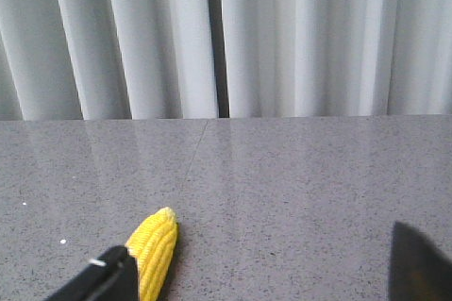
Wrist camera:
> In image terms, is the corn at pixel 152,242 left of the end effector?
yes
> What advance is still needed to bring the fingertips level with the corn at pixel 152,242?
The axial distance from the jaws to the corn at pixel 152,242 is 282 millimetres.
